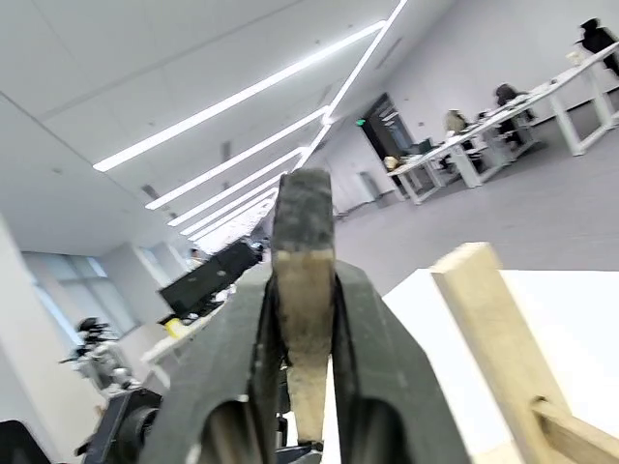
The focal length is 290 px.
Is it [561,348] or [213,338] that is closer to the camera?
[213,338]

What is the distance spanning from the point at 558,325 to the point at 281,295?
1.523 ft

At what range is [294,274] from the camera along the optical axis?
0.223 feet

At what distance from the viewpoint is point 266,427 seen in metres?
0.062

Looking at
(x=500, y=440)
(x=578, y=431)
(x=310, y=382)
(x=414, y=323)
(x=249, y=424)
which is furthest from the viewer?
(x=414, y=323)

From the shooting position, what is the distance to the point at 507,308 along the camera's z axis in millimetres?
172

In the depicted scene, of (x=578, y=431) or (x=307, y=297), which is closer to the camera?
(x=307, y=297)

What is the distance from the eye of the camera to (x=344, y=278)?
7.7 cm

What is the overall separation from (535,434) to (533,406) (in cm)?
1.8

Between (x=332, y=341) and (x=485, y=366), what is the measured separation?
0.474ft

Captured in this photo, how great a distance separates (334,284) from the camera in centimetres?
7.1

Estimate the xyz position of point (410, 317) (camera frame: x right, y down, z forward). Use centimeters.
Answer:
(21.4, 13.9, 60.5)

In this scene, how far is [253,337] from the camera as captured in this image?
0.063 meters

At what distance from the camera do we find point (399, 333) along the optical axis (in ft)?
0.210

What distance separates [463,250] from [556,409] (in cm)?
10.0

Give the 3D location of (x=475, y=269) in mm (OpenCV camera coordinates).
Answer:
(99, 11, 173)

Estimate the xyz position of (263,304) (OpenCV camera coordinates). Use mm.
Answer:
(-11, 14, 73)

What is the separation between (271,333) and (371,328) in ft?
0.080

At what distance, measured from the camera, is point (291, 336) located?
78 millimetres

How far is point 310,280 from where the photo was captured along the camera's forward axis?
6.9 cm

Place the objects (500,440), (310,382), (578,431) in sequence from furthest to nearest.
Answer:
1. (500,440)
2. (578,431)
3. (310,382)

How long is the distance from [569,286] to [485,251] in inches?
14.93

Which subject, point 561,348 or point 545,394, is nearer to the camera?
point 545,394
